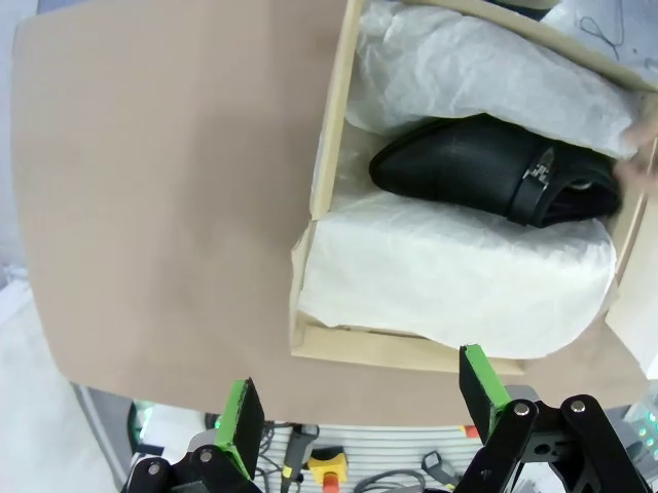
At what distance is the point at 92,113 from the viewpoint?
35.5 centimetres

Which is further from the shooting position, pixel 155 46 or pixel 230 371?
pixel 230 371

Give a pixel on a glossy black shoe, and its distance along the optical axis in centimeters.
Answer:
(494,169), 30.2 centimeters

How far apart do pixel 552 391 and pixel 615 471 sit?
61.7 cm

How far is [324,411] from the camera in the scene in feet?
1.811

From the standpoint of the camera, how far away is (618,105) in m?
0.262

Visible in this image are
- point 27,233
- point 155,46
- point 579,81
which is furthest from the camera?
point 27,233

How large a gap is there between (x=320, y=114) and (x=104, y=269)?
0.352 m

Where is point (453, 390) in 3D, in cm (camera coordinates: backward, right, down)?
(-54.2, 18.3, 19.5)

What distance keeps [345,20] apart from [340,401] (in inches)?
19.59

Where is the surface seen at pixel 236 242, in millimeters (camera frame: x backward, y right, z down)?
(-432, -119, -28)

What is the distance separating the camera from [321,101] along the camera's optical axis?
0.364 metres

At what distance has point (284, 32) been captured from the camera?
332 mm

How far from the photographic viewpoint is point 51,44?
1.012 feet

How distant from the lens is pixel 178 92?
354mm

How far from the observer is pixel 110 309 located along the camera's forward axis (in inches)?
18.52

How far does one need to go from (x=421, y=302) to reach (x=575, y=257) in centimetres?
16.8

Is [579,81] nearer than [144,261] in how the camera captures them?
Yes
